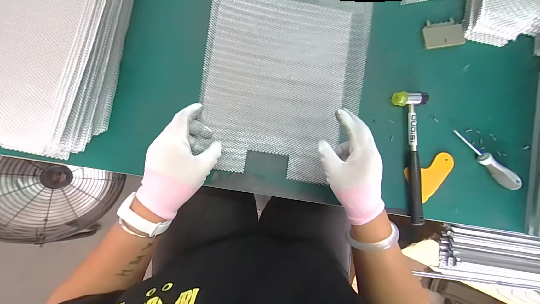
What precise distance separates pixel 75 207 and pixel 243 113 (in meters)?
0.818

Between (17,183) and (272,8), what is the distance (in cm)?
91.2

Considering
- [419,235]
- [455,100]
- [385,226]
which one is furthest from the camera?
[419,235]

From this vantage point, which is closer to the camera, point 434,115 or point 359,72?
point 359,72

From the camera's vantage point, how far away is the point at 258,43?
0.367 m

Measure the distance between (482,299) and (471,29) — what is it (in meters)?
1.061

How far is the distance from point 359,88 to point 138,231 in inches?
14.94

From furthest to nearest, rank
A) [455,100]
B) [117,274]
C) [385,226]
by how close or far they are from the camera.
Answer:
[455,100], [385,226], [117,274]

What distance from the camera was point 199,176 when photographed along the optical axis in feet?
1.065

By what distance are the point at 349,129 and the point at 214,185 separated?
9.52 inches

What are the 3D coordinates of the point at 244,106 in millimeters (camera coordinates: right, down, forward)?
(-42, -76, 392)

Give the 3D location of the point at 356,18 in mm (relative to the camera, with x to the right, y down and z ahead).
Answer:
(137, -210, 372)

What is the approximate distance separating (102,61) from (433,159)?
0.594 m

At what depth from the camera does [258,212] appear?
684mm

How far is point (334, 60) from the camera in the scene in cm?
37.8

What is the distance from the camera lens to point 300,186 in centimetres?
41.8

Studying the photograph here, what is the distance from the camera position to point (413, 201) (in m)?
0.435

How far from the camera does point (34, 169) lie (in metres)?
0.741

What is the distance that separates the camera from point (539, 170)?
0.458 meters

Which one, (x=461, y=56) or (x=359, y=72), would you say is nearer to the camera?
(x=359, y=72)

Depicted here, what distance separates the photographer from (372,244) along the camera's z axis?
34.9 cm

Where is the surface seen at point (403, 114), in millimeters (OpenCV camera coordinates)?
(254, -71, 449)

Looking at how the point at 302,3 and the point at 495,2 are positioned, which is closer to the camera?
the point at 302,3
